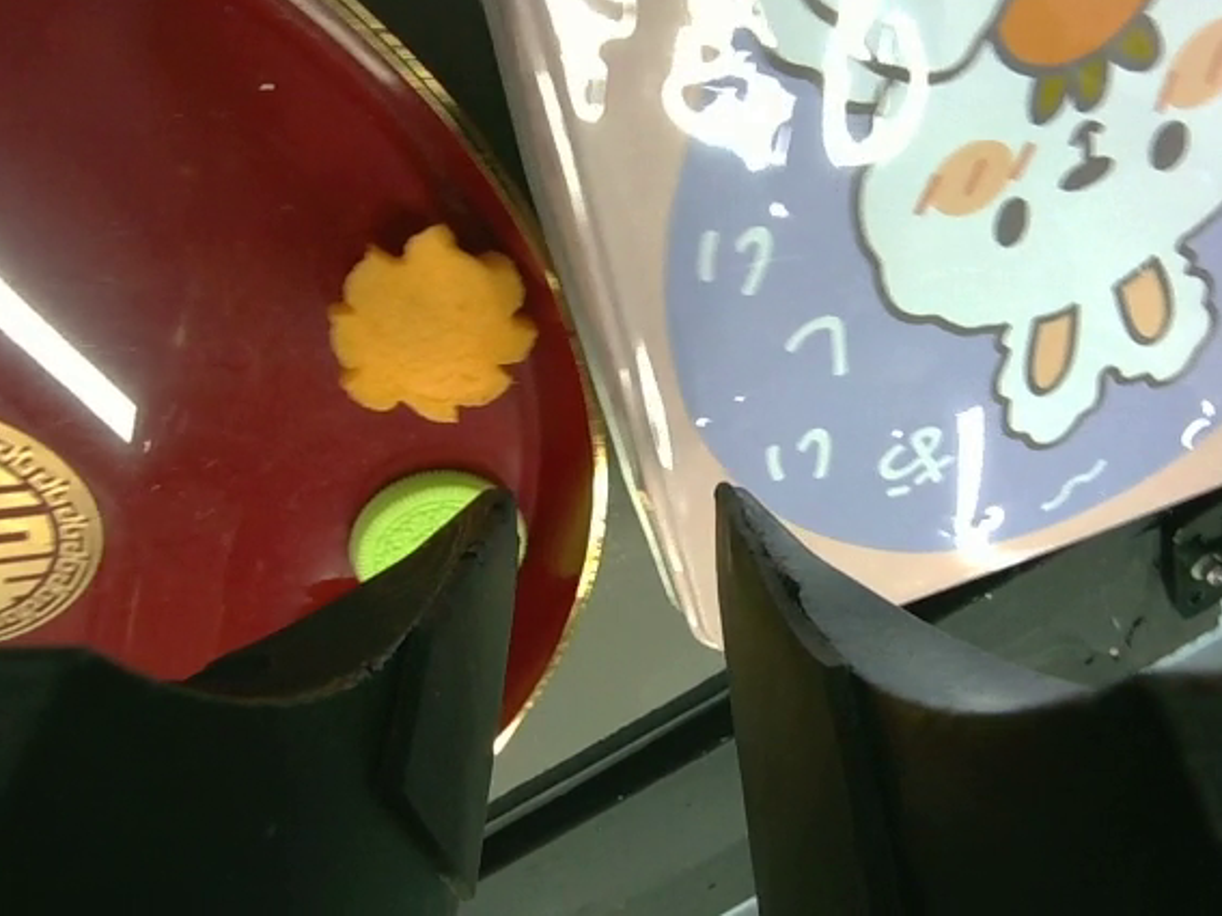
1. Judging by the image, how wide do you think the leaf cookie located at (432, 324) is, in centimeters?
4.1 centimeters.
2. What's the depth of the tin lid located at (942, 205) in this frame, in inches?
6.1 inches.
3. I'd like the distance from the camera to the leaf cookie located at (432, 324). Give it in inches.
7.4 inches.
